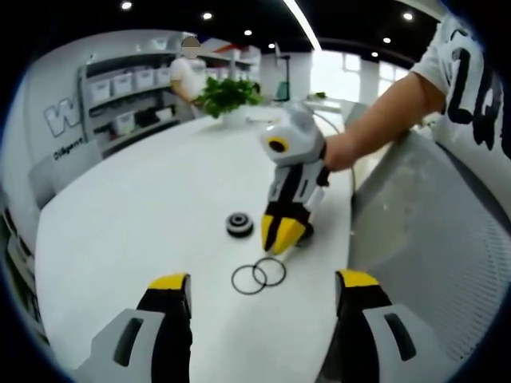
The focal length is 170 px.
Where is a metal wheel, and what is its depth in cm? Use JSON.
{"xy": [238, 224], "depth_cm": 25.3}
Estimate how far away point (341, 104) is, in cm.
376.6
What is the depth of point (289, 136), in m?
0.199
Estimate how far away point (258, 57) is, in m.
3.583
